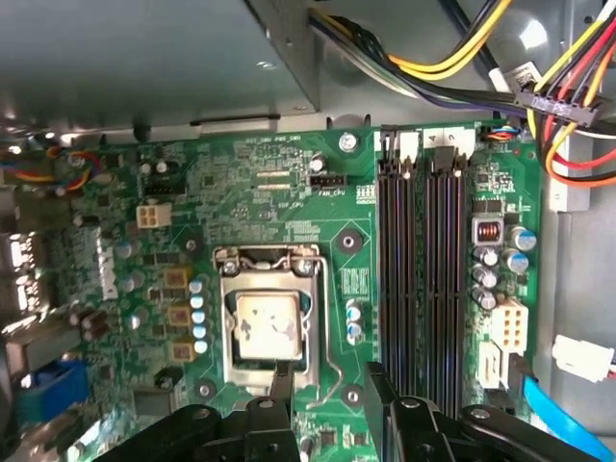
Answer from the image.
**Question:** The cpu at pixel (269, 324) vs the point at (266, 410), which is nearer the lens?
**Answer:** the point at (266, 410)

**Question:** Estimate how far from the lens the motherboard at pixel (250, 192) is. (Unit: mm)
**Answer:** 171 mm

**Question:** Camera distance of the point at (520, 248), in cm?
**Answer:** 15.1 cm

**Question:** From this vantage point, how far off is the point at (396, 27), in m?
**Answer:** 0.162 m

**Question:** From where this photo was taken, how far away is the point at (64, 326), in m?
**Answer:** 0.183 m

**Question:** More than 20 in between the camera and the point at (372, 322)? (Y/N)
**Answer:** N

